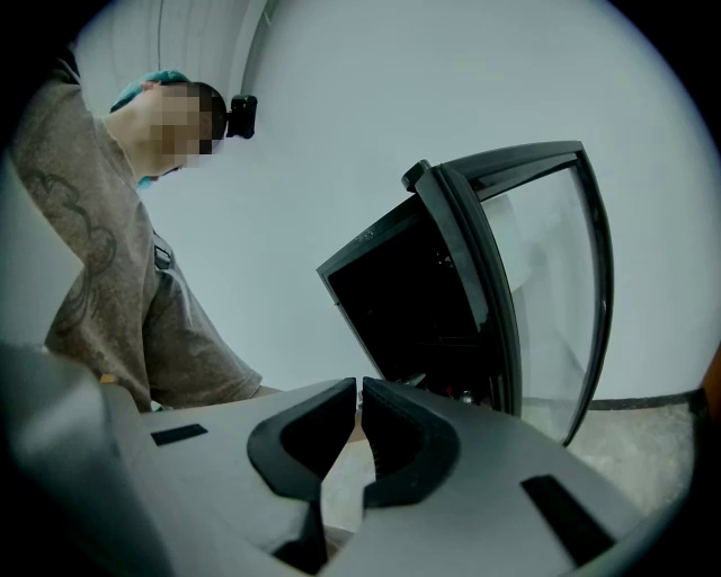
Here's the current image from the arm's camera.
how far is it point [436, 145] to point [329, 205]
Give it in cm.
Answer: 58.9 cm.
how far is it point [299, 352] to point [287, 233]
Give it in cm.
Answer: 73.4 cm.
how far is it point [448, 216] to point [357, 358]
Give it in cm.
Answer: 116.8 cm.
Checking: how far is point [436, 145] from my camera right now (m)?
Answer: 0.485 m.
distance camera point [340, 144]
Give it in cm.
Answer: 67.5 cm.
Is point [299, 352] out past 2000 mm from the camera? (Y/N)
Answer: N.
